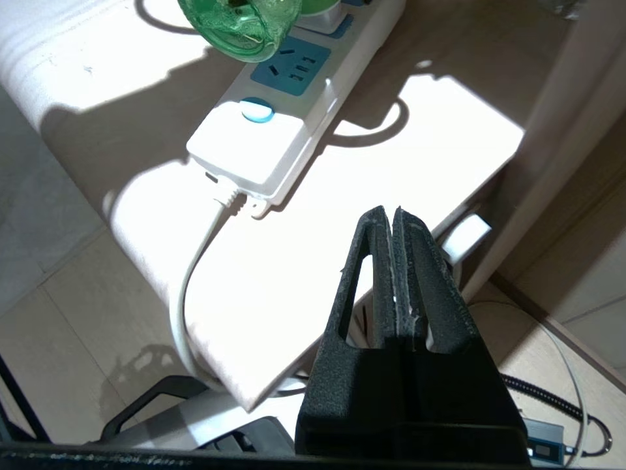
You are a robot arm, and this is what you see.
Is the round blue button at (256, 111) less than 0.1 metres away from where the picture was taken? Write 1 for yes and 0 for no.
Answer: 0
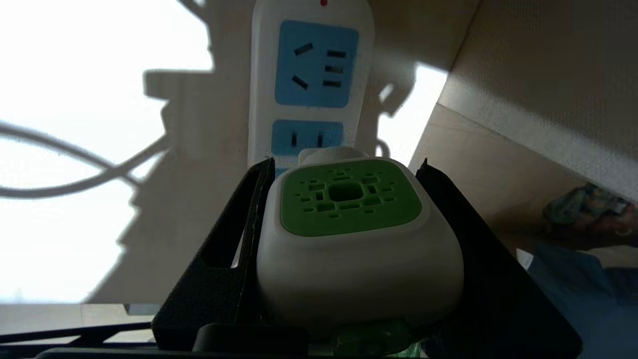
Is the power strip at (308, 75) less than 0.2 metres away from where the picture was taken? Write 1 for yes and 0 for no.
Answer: 1
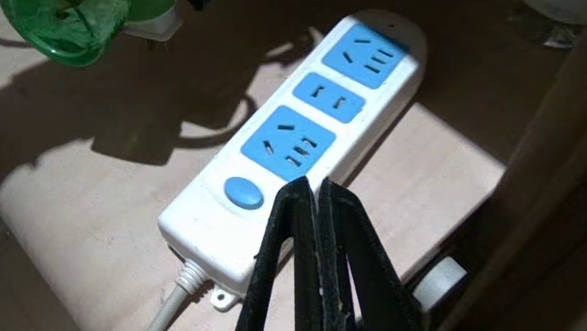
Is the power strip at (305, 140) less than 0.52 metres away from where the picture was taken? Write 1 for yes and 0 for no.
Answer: 1
